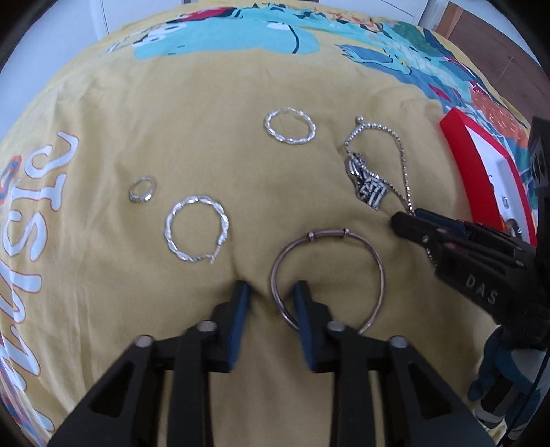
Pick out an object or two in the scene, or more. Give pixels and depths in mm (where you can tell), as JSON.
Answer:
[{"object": "small ring", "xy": [143, 193]}, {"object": "thin copper-coloured hoop", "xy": [327, 235]}, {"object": "yellow printed bedspread", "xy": [223, 86], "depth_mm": 159}]

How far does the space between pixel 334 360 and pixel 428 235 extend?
9.6cm

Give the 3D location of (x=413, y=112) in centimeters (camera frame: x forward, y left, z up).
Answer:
(18.5, -17.3, 14.7)

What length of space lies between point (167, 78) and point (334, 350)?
0.27 meters

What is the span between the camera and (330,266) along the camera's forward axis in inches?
4.59

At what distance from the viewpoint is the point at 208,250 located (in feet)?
0.36

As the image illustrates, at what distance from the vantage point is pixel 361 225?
128 millimetres

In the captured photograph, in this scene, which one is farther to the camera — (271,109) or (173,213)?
(271,109)

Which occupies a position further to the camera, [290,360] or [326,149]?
[326,149]

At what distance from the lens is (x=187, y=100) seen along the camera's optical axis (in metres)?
0.15

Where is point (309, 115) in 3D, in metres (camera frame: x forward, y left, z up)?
(0.156, -0.031, 0.098)

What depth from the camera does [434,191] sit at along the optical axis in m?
0.15

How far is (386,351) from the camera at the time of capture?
0.06m

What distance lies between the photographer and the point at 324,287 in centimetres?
11.3

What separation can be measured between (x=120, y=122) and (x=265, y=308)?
0.20m

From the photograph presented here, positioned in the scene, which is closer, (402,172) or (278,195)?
(278,195)

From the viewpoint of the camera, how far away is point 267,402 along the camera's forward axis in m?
0.08

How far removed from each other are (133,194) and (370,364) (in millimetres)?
159
